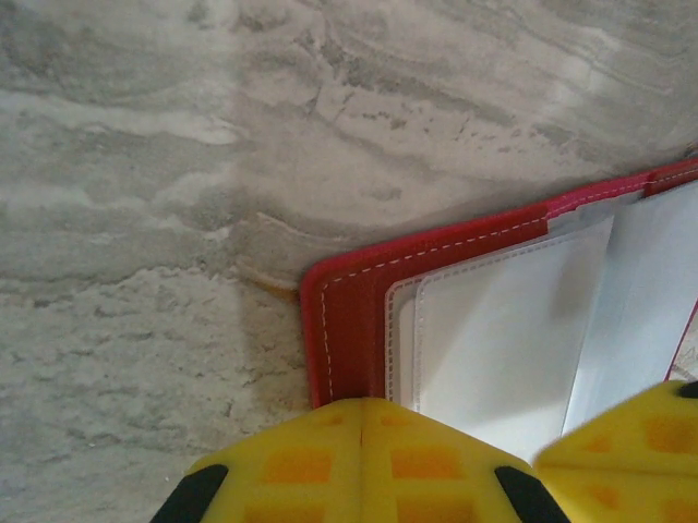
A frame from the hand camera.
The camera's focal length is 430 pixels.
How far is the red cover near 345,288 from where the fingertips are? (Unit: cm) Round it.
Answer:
Straight-line range from the fingertips to the red cover near 345,288: 3 cm.
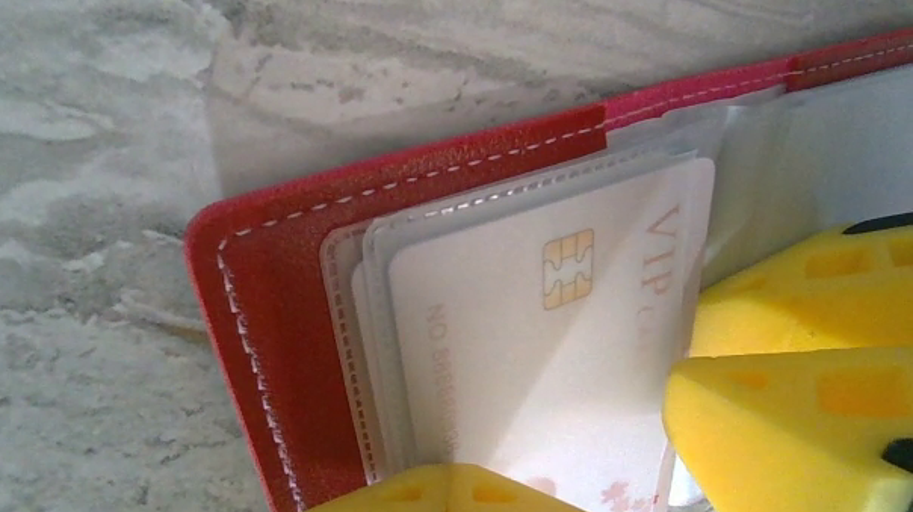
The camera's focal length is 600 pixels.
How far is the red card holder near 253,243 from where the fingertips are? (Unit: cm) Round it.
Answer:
Straight-line range from the fingertips to the red card holder near 253,243: 5 cm.
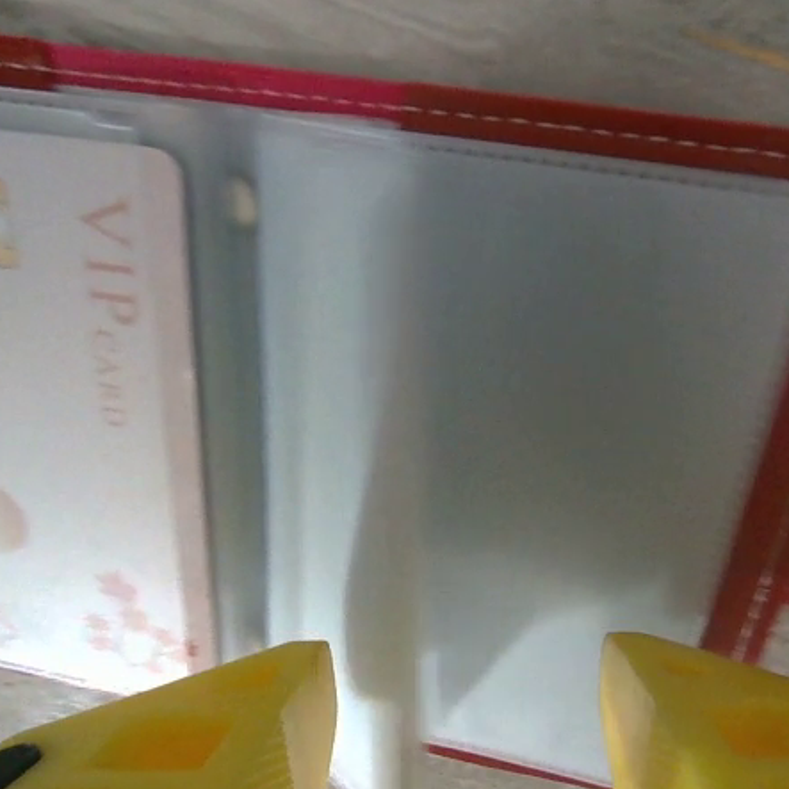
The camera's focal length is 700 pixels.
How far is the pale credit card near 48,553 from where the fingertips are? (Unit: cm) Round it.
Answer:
Straight-line range from the fingertips to the pale credit card near 48,553: 7 cm.
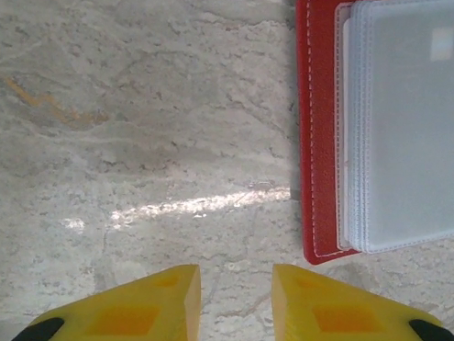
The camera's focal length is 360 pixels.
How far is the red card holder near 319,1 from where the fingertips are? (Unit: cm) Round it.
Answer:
Straight-line range from the fingertips to the red card holder near 319,1: 9 cm.
